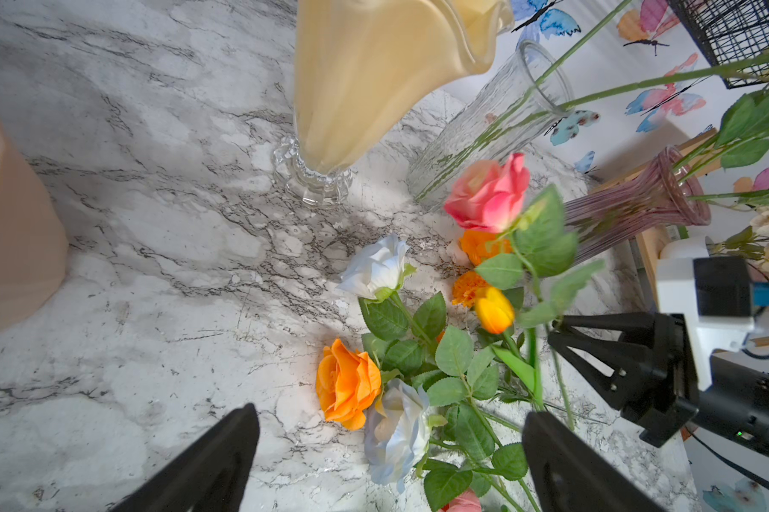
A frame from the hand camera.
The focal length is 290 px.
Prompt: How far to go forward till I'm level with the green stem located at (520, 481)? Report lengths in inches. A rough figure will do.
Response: Still 5 in.

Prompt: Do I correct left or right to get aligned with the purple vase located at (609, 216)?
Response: Right, as far as I can tell.

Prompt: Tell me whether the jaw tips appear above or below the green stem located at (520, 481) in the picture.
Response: The jaw tips appear above the green stem located at (520, 481) in the picture.

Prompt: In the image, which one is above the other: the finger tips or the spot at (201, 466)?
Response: The finger tips appear above the spot at (201, 466) in the image.

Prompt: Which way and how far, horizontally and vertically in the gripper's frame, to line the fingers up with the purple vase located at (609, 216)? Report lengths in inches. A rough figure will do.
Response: It's 11 in to the right and 1 in down.

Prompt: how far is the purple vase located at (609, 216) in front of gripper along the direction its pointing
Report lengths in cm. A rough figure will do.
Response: About 29 cm.

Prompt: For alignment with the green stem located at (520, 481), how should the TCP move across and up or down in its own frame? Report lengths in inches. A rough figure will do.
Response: To center the green stem located at (520, 481) on the tool axis, the gripper moves 6 in to the right and 10 in down.

